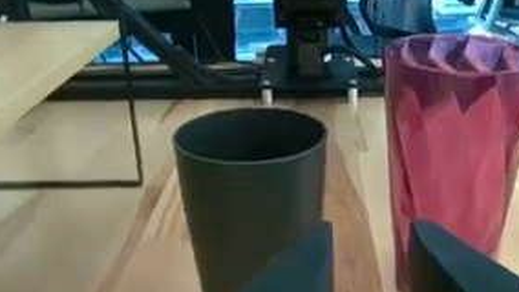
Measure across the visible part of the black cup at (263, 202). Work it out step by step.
Actual size ≈ 6.6 cm
Edge pixels: (188, 217), (324, 190)
Apparent size = √((324 - 188)² + (217 - 190)²) = 139 px
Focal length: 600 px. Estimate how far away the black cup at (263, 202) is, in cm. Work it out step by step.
Distance from the camera = focal length · actual size / apparent size = 600 · 6.6 / 139 = 28.5 cm
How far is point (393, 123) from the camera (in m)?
0.34
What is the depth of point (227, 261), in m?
0.28
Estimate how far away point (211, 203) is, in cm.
27.1
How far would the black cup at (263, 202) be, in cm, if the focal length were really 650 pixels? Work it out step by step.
Distance from the camera = focal length · actual size / apparent size = 650 · 6.6 / 139 = 30.9 cm
